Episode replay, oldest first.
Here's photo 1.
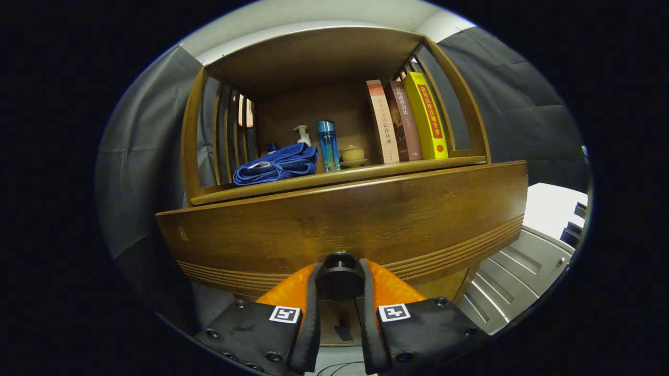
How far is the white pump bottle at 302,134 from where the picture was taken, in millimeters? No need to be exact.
Roughly 595 mm
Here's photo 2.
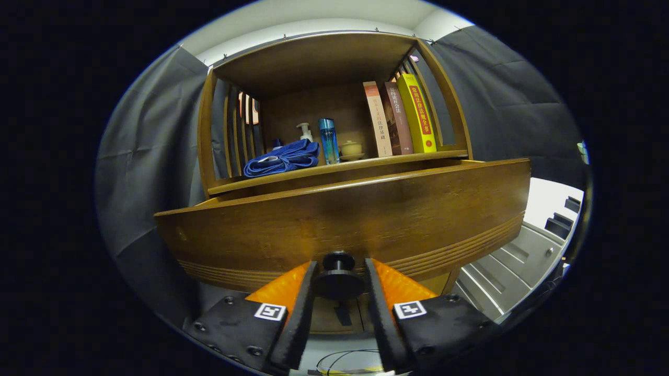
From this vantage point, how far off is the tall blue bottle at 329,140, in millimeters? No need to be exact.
Roughly 626 mm
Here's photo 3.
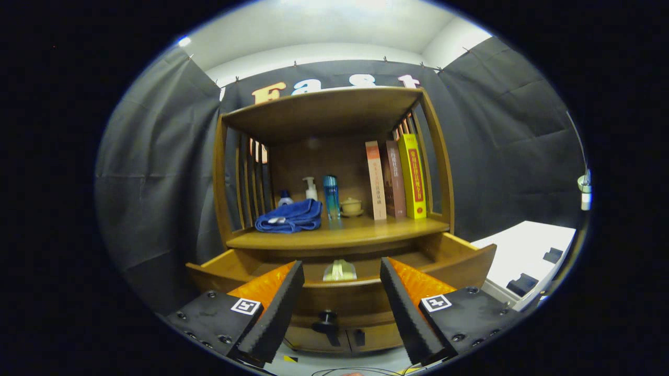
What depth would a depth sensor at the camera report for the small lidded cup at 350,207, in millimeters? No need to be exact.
Roughly 689 mm
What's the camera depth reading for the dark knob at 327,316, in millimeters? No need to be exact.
Roughly 198 mm
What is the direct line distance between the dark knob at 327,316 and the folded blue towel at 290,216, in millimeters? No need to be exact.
Roughly 374 mm
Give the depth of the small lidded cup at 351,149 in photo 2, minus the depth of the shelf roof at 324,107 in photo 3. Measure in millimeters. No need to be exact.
122 mm
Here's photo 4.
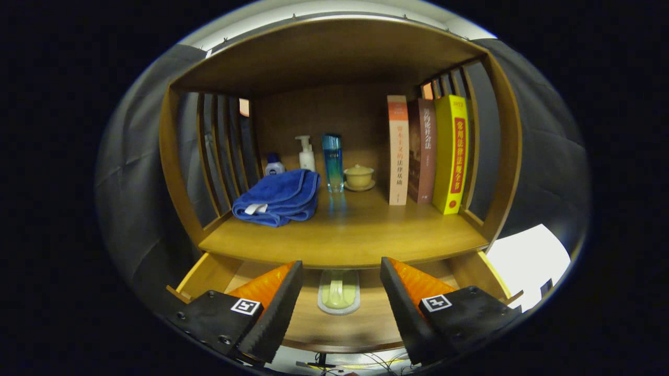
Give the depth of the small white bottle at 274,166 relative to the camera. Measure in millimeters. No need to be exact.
Roughly 559 mm
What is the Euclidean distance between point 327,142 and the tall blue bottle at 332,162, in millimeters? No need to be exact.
Roughly 73 mm
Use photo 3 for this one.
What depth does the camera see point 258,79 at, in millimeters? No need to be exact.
Roughly 1284 mm
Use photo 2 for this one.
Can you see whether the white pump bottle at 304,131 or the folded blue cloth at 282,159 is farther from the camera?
The white pump bottle
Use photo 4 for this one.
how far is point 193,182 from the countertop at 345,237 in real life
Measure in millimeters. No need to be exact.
Roughly 1059 mm
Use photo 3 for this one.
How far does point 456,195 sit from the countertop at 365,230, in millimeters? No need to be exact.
Roughly 1037 mm
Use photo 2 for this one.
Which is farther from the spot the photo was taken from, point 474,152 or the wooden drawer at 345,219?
Point 474,152
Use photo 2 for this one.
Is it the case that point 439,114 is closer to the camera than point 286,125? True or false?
True
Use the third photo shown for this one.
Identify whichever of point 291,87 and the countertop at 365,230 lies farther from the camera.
Point 291,87
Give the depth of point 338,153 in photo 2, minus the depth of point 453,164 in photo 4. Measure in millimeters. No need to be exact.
359 mm
